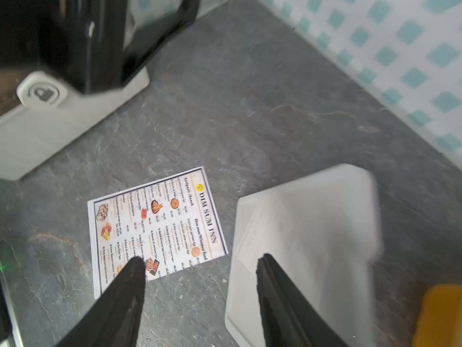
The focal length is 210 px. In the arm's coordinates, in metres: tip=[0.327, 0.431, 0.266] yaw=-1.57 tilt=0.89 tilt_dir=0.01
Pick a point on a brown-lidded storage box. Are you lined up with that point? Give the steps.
Brown-lidded storage box: at (3, 118)
Going straight down, the gripper lands at: (204, 261)
Offset right in the image ≈ -0.264 m
Offset up in the image ≈ 0.159 m
Image right, in the arm's axes = (cos(yaw), sin(yaw)) = (cos(-1.57), sin(-1.57)) = (0.001, -1.000)
Image up, in the arm's axes = (-sin(yaw), cos(yaw)) = (1.000, 0.001)
Move = offset right · image right + offset up · image up = -0.264 · (0.001, -1.000) + 0.159 · (1.000, 0.001) = (0.159, 0.264) m
New position = tip + move = (0.327, 0.431) + (0.159, 0.264) = (0.486, 0.695) m
Length of the move = √(0.159² + 0.264²) = 0.308 m
Lined up (within 0.02 m)? 0.308 ≥ 0.02, so no
